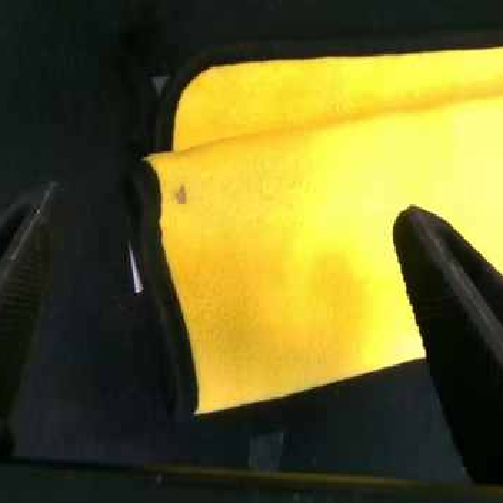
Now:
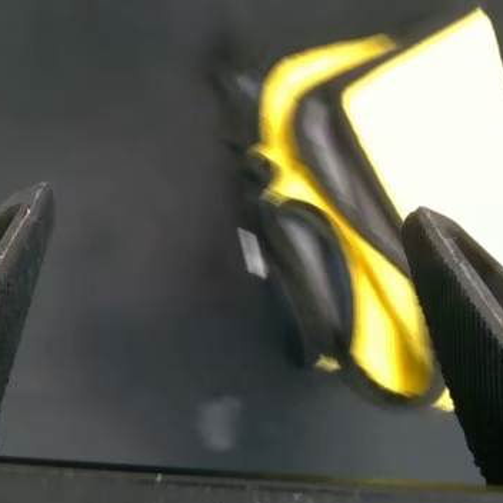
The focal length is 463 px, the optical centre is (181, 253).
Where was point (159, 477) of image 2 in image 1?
on the gripper
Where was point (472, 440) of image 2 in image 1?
on the gripper
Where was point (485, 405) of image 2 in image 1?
on the gripper
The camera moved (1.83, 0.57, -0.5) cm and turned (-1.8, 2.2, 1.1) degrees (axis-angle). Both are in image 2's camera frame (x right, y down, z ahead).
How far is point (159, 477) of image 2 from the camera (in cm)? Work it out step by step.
Match in image 1: it moves with the camera, so can't triangulate
Depth ≈ 5.4 cm
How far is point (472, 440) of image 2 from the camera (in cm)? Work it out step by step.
Match in image 1: it moves with the camera, so can't triangulate
Depth ≈ 8.8 cm
